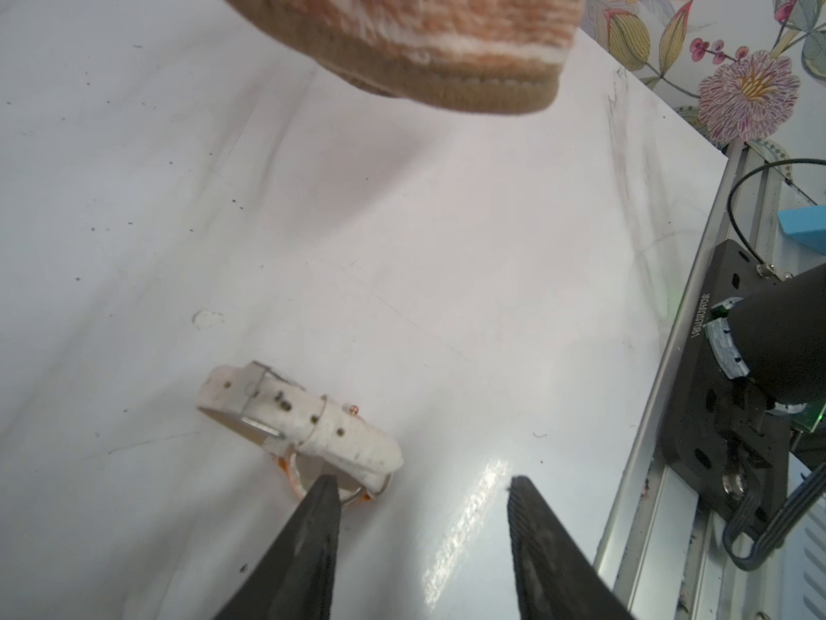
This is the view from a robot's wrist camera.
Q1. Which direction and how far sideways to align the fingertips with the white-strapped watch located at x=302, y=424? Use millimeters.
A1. Left by 30 mm.

